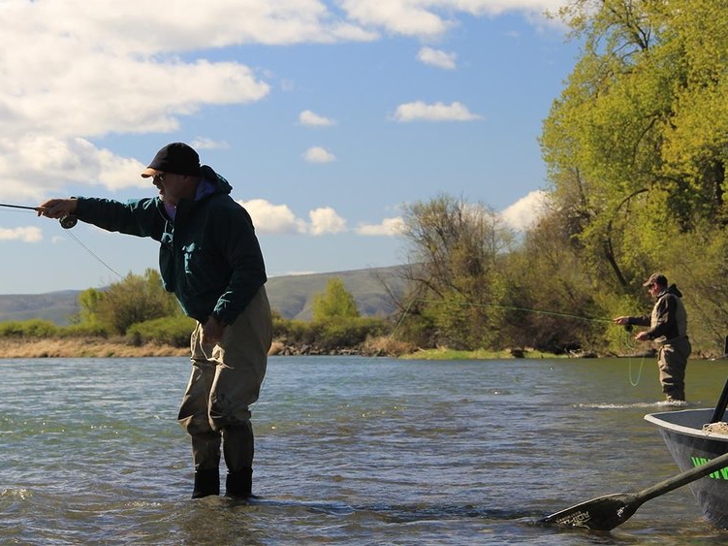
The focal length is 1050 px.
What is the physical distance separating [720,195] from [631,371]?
11691 millimetres

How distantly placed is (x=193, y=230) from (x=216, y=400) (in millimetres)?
1098

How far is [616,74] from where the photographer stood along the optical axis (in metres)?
38.9

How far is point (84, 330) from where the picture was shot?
7741 cm

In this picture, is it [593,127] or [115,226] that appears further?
[593,127]

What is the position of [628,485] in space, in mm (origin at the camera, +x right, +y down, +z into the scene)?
(1920, 1540, 7618)

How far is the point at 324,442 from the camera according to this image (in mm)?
10879

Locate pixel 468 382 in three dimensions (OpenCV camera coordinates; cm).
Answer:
(245, 256, 2459)

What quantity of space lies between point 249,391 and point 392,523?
3.95 ft

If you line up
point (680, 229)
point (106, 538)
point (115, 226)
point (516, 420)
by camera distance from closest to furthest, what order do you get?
point (106, 538), point (115, 226), point (516, 420), point (680, 229)

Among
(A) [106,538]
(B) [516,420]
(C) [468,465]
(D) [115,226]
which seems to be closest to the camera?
(A) [106,538]

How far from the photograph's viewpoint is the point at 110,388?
923 inches

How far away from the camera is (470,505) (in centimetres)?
685

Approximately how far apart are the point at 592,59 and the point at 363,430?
1203 inches

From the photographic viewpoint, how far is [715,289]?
3497cm

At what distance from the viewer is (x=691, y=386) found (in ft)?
68.2

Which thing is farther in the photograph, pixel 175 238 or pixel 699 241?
pixel 699 241

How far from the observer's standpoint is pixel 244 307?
21.4 feet

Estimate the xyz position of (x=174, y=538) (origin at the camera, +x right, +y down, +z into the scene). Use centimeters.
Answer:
(-105, 146, 580)

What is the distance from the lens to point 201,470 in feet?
22.6

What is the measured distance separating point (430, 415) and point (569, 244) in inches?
1411

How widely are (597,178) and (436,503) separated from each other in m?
33.3

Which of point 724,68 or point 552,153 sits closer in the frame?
point 724,68
